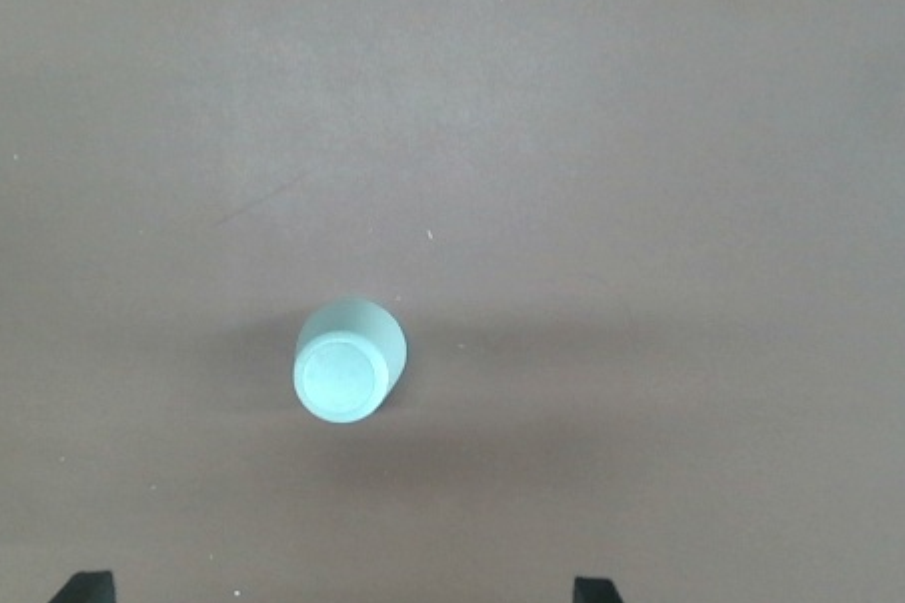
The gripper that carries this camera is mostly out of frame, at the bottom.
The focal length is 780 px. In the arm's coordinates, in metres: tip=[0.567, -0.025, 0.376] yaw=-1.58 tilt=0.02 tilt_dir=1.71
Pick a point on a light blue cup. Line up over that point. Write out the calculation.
Light blue cup: pixel (351, 349)
Going straight down, the gripper lands at: (392, 345)
Gap right in the image ≈ -0.023 m
Gap up in the image ≈ 0.004 m
Image right, in the arm's axes = (cos(yaw), sin(yaw)) = (cos(-1.58), sin(-1.58)) = (-0.009, -1.000)
Image up, in the arm's axes = (-sin(yaw), cos(yaw)) = (1.000, -0.009)
Move = gap right × image right + gap up × image up = -0.023 × (-0.009, -1.000) + 0.004 × (1.000, -0.009) = (0.004, 0.023) m
Goal = tip + move = (0.567, -0.025) + (0.004, 0.023) = (0.571, -0.002) m
Distance to move = √(0.004² + 0.023²) = 0.023 m
Already lined up (within 0.02 m)? 0.023 ≥ 0.02, so no
